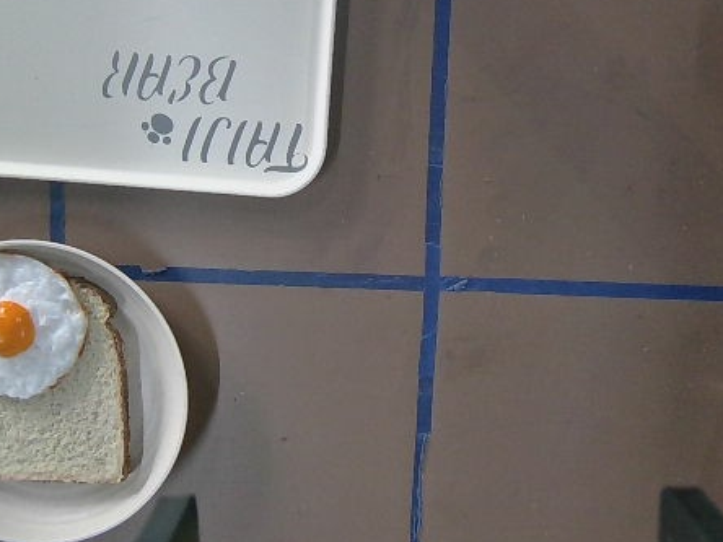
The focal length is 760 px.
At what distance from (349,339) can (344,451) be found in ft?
0.251

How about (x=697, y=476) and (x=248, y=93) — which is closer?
(x=248, y=93)

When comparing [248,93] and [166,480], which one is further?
[166,480]

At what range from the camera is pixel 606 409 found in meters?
0.503

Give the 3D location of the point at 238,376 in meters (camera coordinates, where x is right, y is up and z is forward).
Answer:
(-0.081, -0.070, 0.504)

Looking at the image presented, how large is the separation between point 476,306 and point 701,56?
21.1cm

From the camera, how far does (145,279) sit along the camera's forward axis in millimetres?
495

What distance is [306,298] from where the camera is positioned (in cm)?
49.5

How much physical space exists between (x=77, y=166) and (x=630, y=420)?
0.396 metres

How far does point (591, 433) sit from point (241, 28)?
34.7 cm

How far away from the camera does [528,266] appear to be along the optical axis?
0.489m

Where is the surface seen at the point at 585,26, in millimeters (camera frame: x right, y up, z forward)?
(140, 153, 465)

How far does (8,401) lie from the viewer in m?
0.492

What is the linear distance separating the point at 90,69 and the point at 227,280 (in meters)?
0.159

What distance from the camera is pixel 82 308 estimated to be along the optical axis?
476mm

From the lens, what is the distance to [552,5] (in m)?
0.464

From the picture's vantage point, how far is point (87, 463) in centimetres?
49.5

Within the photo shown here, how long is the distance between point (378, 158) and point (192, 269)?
0.140m

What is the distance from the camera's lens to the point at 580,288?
49.1cm

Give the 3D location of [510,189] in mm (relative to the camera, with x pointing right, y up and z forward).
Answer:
(95, 52, 482)
